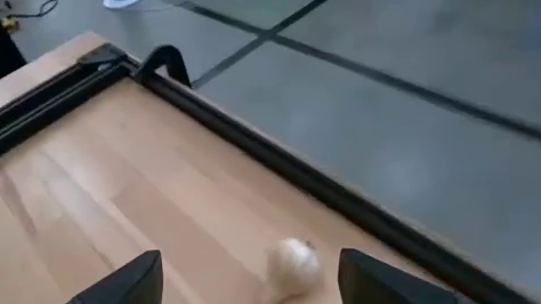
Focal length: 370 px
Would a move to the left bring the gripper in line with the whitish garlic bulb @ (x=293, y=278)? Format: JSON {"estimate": false}
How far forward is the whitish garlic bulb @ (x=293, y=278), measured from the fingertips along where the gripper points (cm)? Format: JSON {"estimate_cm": 16.6}
